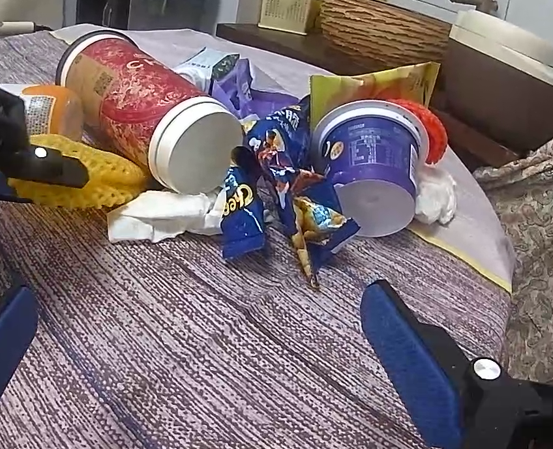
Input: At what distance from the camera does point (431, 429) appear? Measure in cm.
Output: ~7.9cm
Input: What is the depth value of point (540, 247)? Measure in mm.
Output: ~554mm
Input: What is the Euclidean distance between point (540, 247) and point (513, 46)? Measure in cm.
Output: ~31.1cm
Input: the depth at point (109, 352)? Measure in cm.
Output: ~17.1cm
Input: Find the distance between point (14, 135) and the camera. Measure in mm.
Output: ~143mm
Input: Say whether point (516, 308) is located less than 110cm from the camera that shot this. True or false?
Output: true
